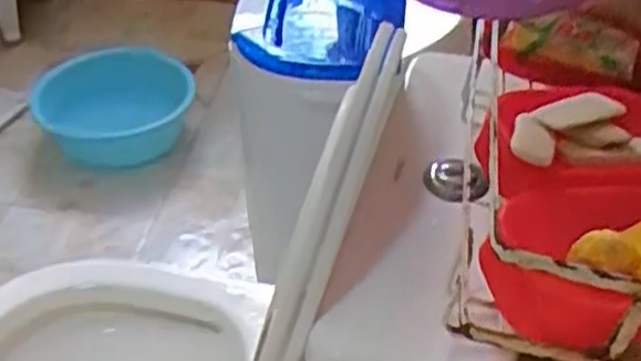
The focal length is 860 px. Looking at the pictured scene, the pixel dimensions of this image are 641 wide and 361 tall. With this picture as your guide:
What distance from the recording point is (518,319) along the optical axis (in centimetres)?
45.4

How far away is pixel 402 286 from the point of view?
57.9 cm

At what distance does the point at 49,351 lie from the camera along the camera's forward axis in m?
1.05

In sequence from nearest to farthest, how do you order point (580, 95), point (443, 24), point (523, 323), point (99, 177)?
point (523, 323), point (580, 95), point (443, 24), point (99, 177)

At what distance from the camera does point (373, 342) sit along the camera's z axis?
0.56 meters

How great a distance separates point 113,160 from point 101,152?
1.20 inches

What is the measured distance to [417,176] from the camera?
66.6 centimetres

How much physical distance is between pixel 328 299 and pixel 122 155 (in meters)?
1.09

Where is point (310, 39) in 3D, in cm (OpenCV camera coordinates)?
(-1.5, -21.5, 131.0)

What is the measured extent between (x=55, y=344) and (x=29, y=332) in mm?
35

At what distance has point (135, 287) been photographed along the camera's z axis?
102.8 cm

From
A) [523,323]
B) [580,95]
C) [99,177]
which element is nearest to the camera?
[523,323]

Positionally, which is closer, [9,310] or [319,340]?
[319,340]

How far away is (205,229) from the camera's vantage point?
1.57 m

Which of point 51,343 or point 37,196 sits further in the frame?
point 37,196

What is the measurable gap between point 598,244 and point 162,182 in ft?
3.87

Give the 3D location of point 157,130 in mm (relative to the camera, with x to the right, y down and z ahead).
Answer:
(-290, -90, 1544)

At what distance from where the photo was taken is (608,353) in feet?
1.43

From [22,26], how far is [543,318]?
169.0 centimetres

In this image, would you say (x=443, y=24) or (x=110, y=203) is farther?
(x=110, y=203)

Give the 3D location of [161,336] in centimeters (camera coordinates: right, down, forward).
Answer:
(-19.2, 18.8, 104.9)

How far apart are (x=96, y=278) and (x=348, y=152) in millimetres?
559

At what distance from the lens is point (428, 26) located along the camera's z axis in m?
1.00
